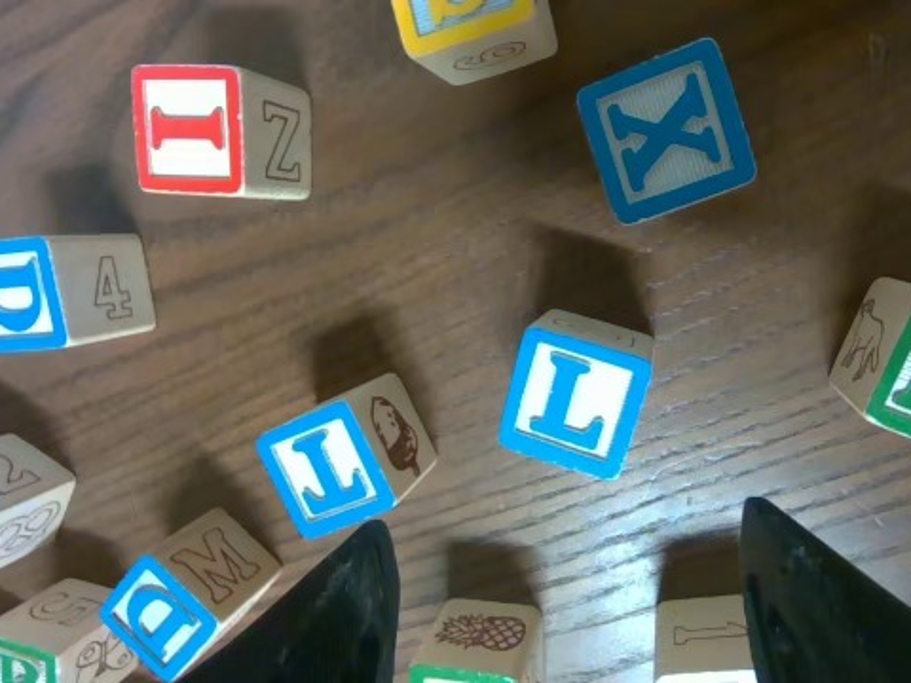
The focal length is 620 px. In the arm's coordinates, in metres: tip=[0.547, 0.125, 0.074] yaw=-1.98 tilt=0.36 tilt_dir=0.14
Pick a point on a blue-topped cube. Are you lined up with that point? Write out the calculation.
Blue-topped cube: pixel (667, 135)
Spot straight below the gripper: (590, 465)
Error right in the picture: about 0.015 m
Error up in the picture: about 0.072 m
Picture right, in the arm's axes = (cos(yaw), sin(yaw)) = (cos(-1.98), sin(-1.98)) = (-0.398, -0.917)
Picture up, in the arm's axes = (-sin(yaw), cos(yaw)) = (0.917, -0.398)
Move = error right * picture right + error up * picture up = 0.015 * (-0.398, -0.917) + 0.072 * (0.917, -0.398) = (0.060, -0.042) m
New position = tip + move = (0.547, 0.125) + (0.060, -0.042) = (0.607, 0.083) m
Distance to move = sqrt(0.060^2 + (-0.042)^2) = 0.073 m
Lined up (within 0.02 m)? 0.073 >= 0.02, so no
